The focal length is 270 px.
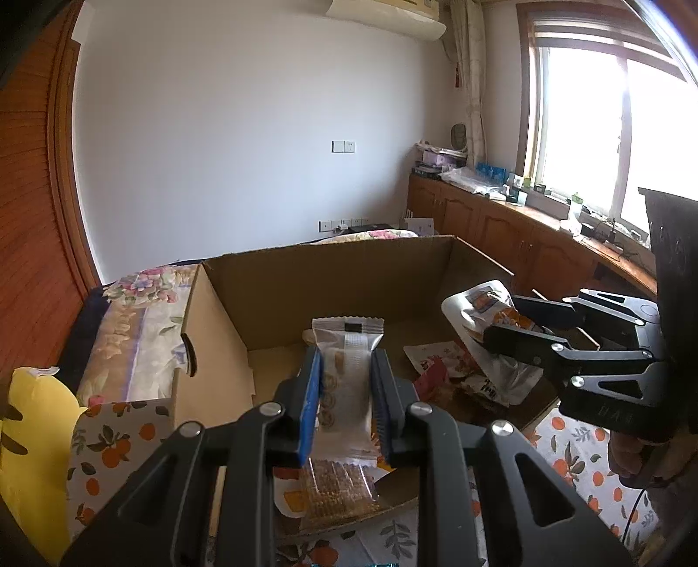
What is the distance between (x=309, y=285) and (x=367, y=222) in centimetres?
189.1

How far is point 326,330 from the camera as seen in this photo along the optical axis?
0.425ft

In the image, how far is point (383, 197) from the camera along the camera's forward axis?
6.624 ft

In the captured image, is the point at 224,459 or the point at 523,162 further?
the point at 523,162

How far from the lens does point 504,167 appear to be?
1.532 m

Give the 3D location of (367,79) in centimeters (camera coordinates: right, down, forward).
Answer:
(14.1, -147.4, 145.9)

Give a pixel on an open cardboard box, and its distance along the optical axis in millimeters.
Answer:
(331,279), 288 millimeters

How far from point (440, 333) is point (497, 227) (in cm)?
131.8

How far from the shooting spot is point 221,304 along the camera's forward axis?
25.3 cm

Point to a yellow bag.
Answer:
(35, 436)

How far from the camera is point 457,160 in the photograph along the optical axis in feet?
5.729

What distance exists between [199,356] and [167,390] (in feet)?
1.610

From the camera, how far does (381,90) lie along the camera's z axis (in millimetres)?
1536

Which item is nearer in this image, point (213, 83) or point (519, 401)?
point (519, 401)

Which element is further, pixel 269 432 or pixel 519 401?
pixel 519 401

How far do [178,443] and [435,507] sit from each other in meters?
0.069

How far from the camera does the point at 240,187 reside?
1.570 m

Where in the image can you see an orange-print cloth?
[571,454]

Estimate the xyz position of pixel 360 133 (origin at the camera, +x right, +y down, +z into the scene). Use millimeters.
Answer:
(96, -1108, 1676)

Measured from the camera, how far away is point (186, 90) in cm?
107.0

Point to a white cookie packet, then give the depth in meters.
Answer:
[347,375], 0.111 meters
